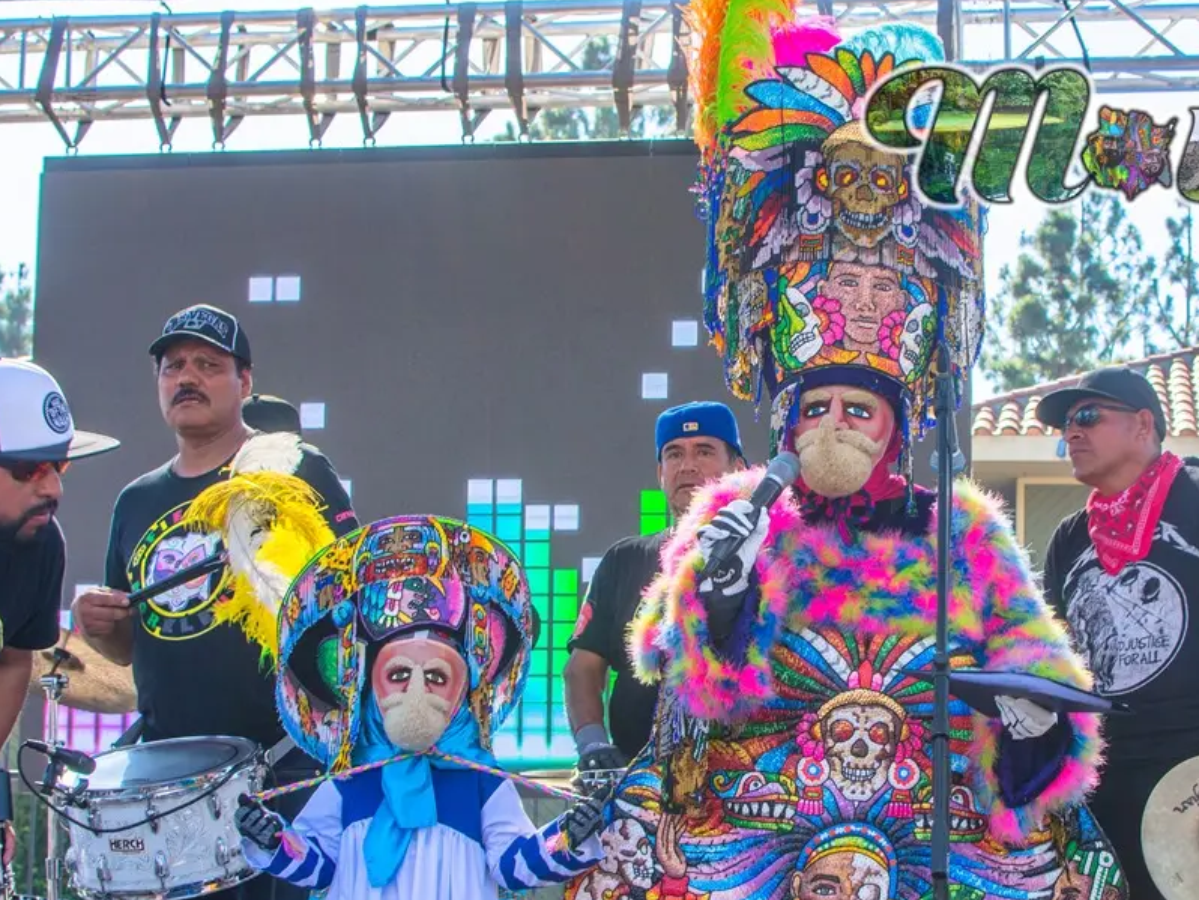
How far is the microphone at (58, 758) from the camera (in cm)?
482.8
